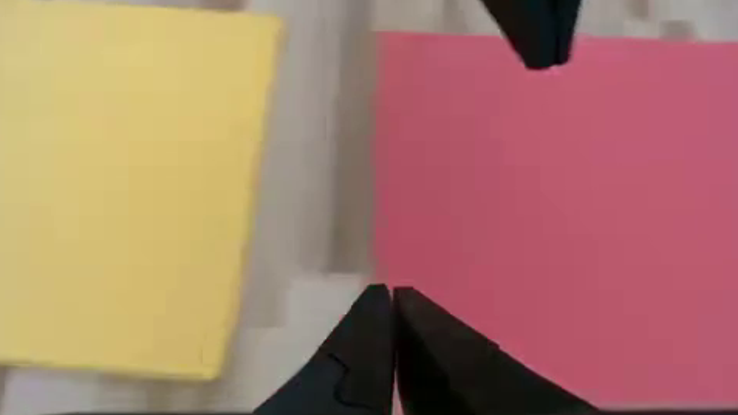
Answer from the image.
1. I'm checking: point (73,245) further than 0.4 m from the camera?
No.
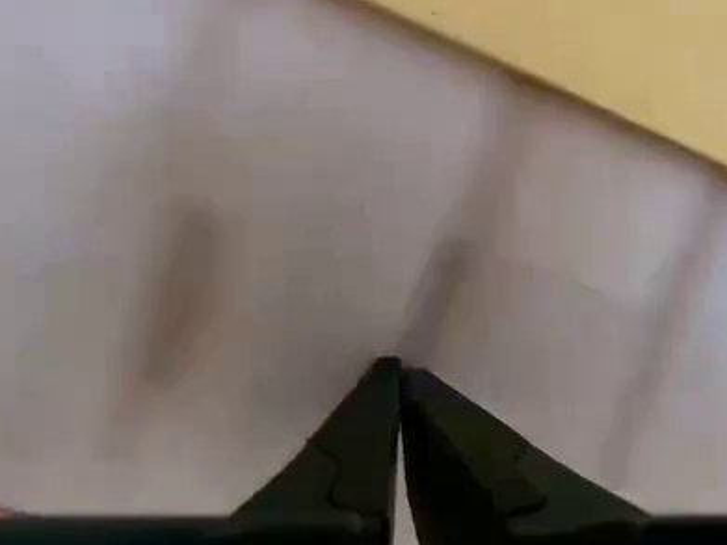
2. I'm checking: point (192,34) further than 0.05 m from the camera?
Yes.
